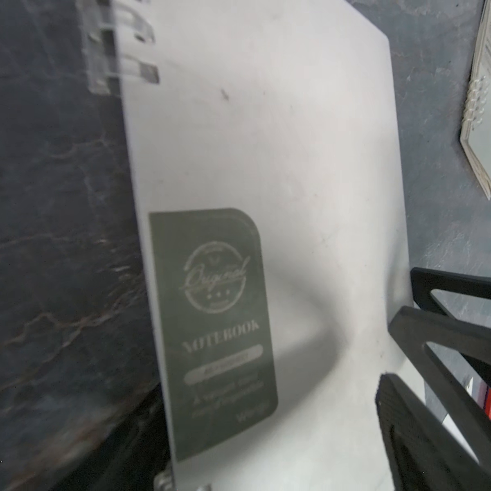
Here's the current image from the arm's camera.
Q: Sideways, where's the notebook seen at 489,108 compared to the fingertips, in cm?
A: It's 23.1 centimetres to the right.
Q: Distance from the jaw tips to the notebook seen at 489,108 along the approach axis, in cm?
A: Still 25.8 centimetres.
